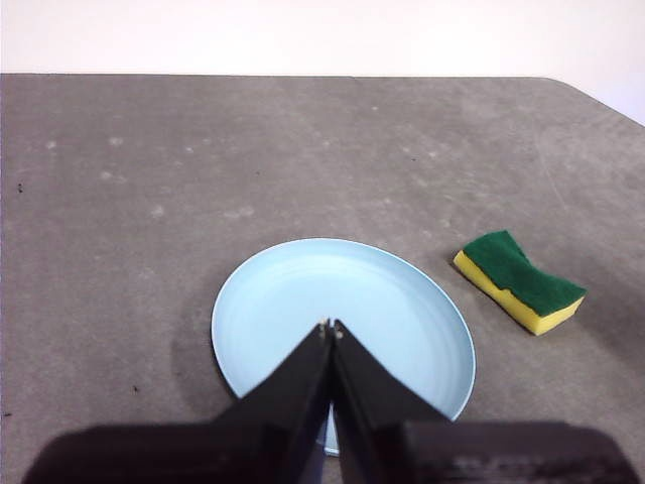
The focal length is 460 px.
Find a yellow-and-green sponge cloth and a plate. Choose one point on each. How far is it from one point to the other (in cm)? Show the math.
Yellow-and-green sponge cloth: pixel (540, 299), depth ≈ 41.0 cm
Plate: pixel (298, 282), depth ≈ 40.5 cm
Difference in the image plane ≈ 21.6 cm
Depth difference = 41.0 − 40.5 = 0.5 cm
Total distance = √(difference in the image plane² + depth difference²) = √(21.6² + 0.5²) = 21.6 cm
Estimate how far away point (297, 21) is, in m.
0.736
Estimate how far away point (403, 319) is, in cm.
39.6
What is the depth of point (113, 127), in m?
0.557
